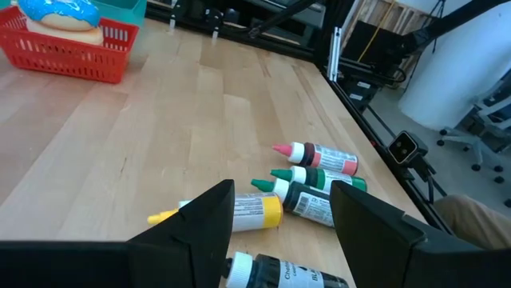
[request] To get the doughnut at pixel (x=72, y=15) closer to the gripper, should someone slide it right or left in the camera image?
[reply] right
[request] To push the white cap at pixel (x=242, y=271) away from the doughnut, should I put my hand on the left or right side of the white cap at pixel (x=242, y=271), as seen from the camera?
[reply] left
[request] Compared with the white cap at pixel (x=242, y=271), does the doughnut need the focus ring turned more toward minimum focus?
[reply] no
